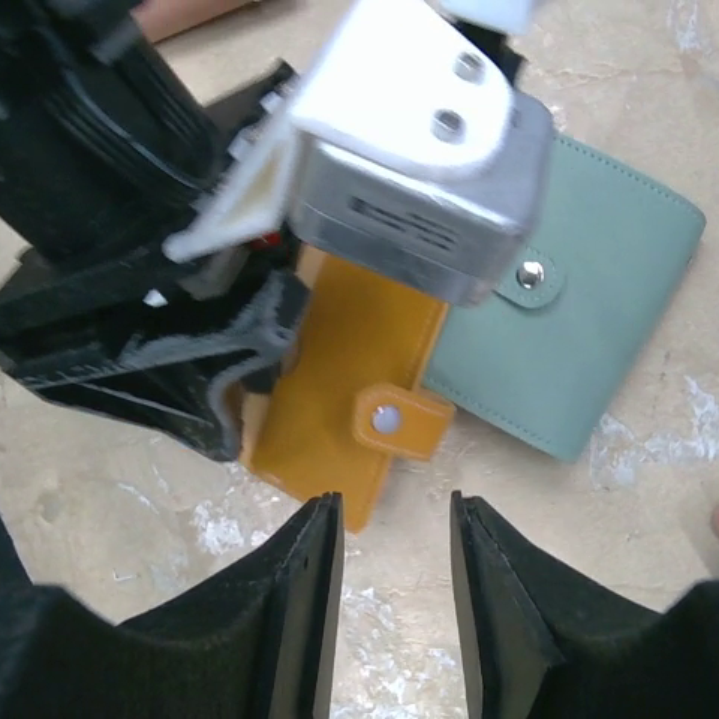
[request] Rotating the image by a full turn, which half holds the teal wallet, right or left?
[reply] right
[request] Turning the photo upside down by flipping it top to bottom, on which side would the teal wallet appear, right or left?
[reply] right
